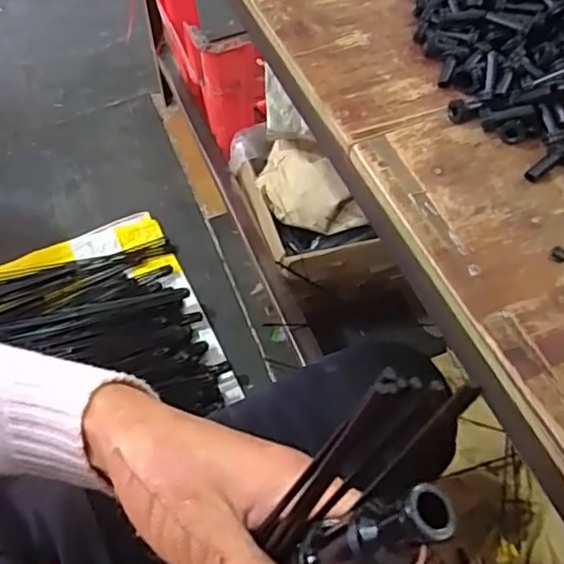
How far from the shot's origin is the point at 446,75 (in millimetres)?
501

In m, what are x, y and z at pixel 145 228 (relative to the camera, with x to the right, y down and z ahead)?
(-0.297, -0.118, 1.264)

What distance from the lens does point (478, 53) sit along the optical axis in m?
0.50

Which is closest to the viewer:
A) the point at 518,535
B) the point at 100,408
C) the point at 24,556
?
the point at 100,408

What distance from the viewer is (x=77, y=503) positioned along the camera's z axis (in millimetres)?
451

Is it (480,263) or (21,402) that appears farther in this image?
(480,263)

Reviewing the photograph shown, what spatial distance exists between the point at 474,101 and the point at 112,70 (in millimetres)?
1225

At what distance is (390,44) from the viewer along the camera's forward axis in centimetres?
52.8

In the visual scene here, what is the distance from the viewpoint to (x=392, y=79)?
508mm

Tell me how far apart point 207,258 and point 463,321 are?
0.91 metres

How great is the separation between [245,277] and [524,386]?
889 millimetres

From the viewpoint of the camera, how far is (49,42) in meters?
1.53

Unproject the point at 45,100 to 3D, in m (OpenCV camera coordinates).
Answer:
(-0.614, -0.466, 1.433)

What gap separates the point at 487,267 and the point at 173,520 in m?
0.28

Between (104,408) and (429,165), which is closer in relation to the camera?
(104,408)

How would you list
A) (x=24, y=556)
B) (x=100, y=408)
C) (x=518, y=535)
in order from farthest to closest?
(x=518, y=535)
(x=24, y=556)
(x=100, y=408)

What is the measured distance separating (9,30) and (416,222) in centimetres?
156.5

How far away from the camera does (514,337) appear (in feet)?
1.32

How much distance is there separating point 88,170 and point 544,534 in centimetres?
110.6

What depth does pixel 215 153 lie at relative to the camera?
47.07 inches

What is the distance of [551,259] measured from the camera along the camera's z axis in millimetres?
427

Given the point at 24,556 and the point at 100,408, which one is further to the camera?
the point at 24,556

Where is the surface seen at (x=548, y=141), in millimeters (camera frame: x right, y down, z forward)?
(199, -110, 466)
